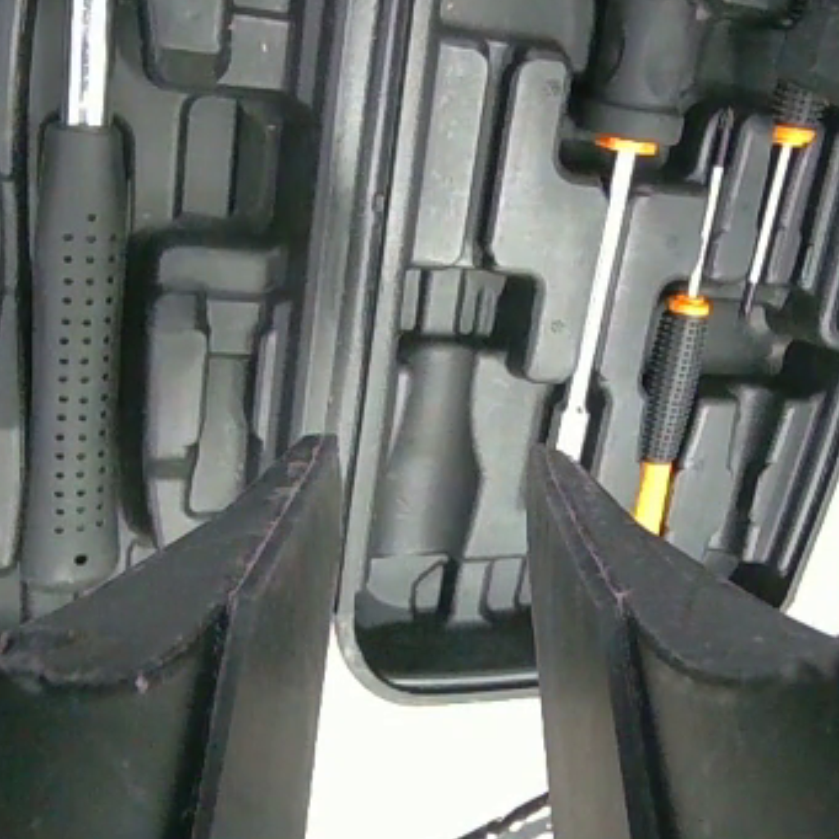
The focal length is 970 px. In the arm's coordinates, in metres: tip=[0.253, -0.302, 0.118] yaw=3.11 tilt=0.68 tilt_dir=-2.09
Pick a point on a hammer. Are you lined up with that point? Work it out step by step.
Hammer: pixel (79, 247)
Where the gripper would land if it went straight down: (320, 337)
Gap right in the image ≈ -0.049 m
Gap up in the image ≈ 0.020 m
Image right, in the arm's axes = (cos(yaw), sin(yaw)) = (cos(3.11), sin(3.11)) = (-1.000, 0.032)
Image up, in the arm's axes = (-sin(yaw), cos(yaw)) = (-0.032, -1.000)
Move = gap right × image right + gap up × image up = -0.049 × (-1.000, 0.032) + 0.020 × (-0.032, -1.000) = (0.048, -0.022) m
Target = tip + move = (0.253, -0.302) + (0.048, -0.022) = (0.301, -0.324) m
Distance to move = √(0.048² + (-0.022)²) = 0.053 m
Lined up (within 0.02 m)? 0.053 ≥ 0.02, so no
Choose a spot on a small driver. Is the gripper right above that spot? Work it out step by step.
Small driver: pixel (670, 399)
Where the gripper would land if it went straight down: (320, 337)
Gap right in the image ≈ 0.095 m
Gap up in the image ≈ -0.028 m
Image right, in the arm's axes = (cos(yaw), sin(yaw)) = (cos(3.11), sin(3.11)) = (-1.000, 0.032)
Image up, in the arm's axes = (-sin(yaw), cos(yaw)) = (-0.032, -1.000)
Move = gap right × image right + gap up × image up = 0.095 × (-1.000, 0.032) + (-0.028) × (-0.032, -1.000) = (-0.094, 0.031) m
Target = tip + move = (0.253, -0.302) + (-0.094, 0.031) = (0.159, -0.271) m
Distance to move = √((-0.094)² + 0.031²) = 0.099 m
Lined up (within 0.02 m)? 0.099 ≥ 0.02, so no
